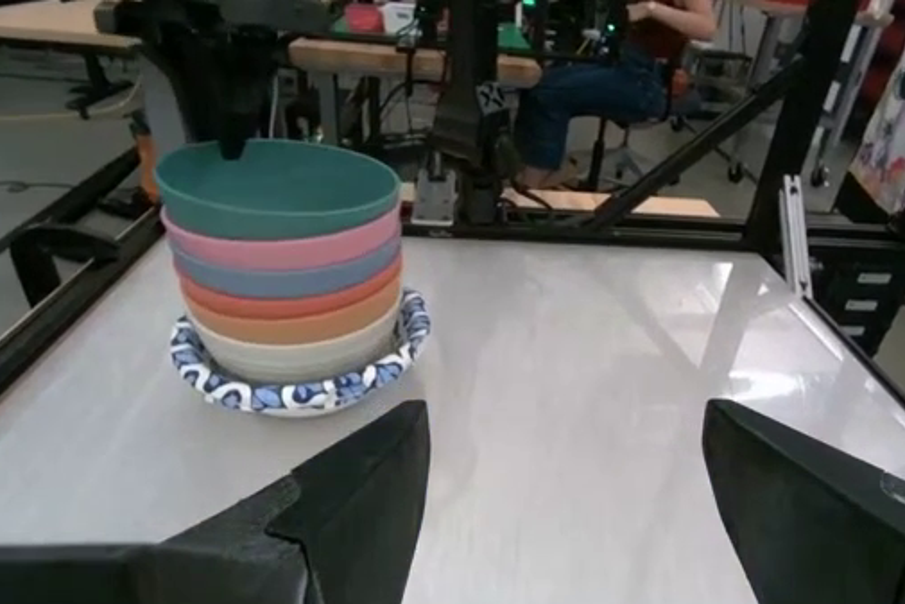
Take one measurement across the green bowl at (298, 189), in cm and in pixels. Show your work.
Real span ≈ 15.3 cm
Edges: (160, 189), (398, 189)
Span in pixels = 398 - 160 = 238 px
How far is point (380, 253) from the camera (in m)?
0.403
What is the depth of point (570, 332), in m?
0.621
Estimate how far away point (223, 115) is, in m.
0.392
